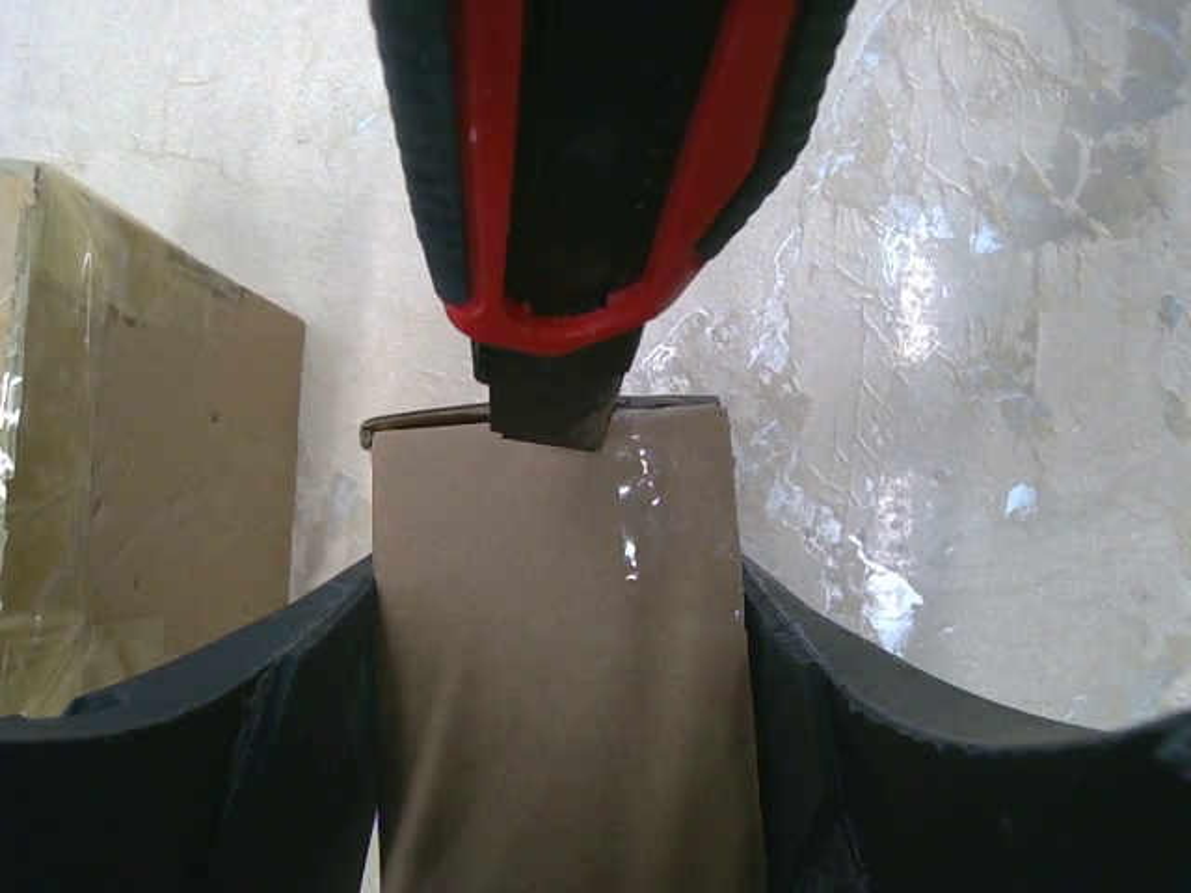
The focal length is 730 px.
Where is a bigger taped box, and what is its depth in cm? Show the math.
Pixel: (568, 748)
Endpoints: (383, 658), (745, 644)
Size in the image = √((745 - 383)² + (658 - 644)²) = 362 px
True size ≈ 5.6 cm
Depth = focal length · true size / size in the image = 730 · 5.6 / 362 = 11.3 cm
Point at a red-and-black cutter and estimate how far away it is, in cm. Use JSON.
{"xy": [592, 144], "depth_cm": 6.0}
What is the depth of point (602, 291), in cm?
7.5
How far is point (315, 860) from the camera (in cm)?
9.7
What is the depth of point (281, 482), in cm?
22.3
